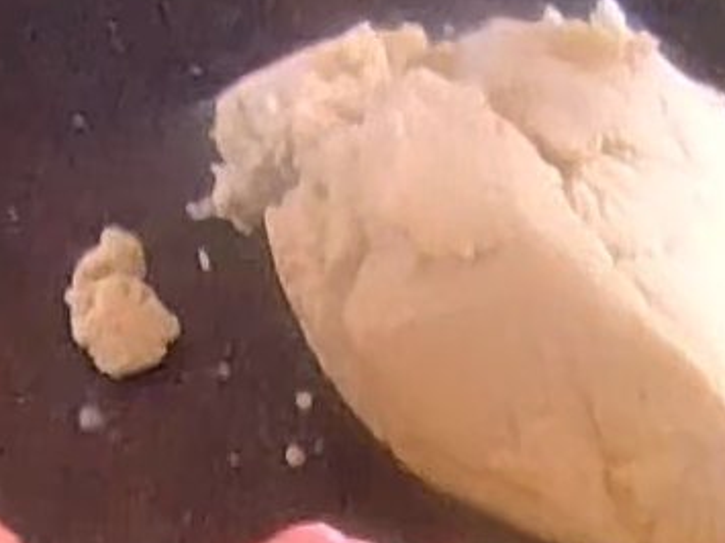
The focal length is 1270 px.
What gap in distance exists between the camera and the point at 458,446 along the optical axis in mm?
489

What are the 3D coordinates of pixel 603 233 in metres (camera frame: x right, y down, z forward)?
(0.090, -0.014, 0.475)

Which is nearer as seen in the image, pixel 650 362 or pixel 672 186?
pixel 650 362

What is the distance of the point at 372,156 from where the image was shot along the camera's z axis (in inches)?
19.03

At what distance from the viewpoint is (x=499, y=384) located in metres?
0.467

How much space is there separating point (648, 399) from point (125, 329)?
23.6cm

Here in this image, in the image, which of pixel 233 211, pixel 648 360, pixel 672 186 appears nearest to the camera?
pixel 648 360

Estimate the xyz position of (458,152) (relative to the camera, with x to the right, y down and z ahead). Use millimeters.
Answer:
(36, -45, 474)

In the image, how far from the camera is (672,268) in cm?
47.7

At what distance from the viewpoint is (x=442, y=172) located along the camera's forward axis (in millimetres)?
470

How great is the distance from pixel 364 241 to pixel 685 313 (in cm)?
12.1

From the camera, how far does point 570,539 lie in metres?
0.505

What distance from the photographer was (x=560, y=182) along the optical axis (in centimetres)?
48.6

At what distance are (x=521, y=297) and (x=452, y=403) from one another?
5.1cm

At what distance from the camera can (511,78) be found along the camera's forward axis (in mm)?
528

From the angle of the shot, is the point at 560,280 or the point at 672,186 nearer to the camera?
the point at 560,280

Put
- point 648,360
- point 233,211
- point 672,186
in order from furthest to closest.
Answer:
1. point 233,211
2. point 672,186
3. point 648,360

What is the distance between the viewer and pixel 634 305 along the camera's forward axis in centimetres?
45.4

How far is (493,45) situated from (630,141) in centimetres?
7.4

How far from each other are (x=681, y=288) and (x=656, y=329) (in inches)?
1.19

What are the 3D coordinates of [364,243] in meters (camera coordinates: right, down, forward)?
(0.001, -0.010, 0.477)

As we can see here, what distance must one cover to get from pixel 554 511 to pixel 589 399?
0.196 feet

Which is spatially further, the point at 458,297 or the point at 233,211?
the point at 233,211
